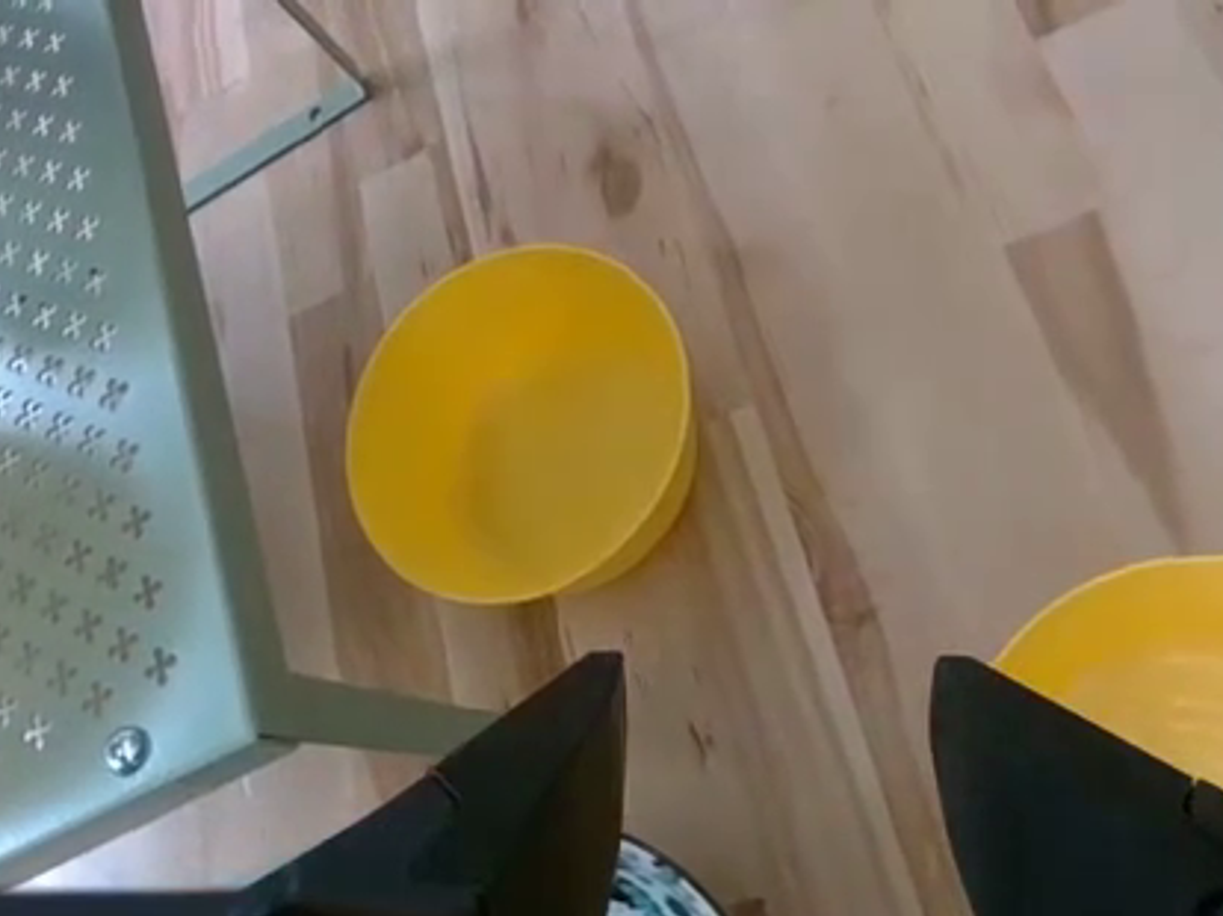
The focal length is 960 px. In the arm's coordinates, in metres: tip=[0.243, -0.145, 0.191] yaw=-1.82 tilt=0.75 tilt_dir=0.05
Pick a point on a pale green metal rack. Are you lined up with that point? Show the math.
Pale green metal rack: at (22, 562)
Where the gripper would land, going straight down: (917, 826)
Offset right in the picture ≈ -0.169 m
Offset up in the picture ≈ 0.045 m
Picture right, in the arm's axes = (cos(yaw), sin(yaw)) = (cos(-1.82), sin(-1.82)) = (-0.247, -0.969)
Picture up, in the arm's axes = (-sin(yaw), cos(yaw)) = (0.969, -0.247)
Move = offset right * picture right + offset up * picture up = -0.169 * (-0.247, -0.969) + 0.045 * (0.969, -0.247) = (0.085, 0.153) m
Goal = tip + move = (0.243, -0.145) + (0.085, 0.153) = (0.328, 0.008) m
Distance to move = sqrt(0.085^2 + 0.153^2) = 0.175 m
Lined up (within 0.02 m)? 0.175 >= 0.02, so no
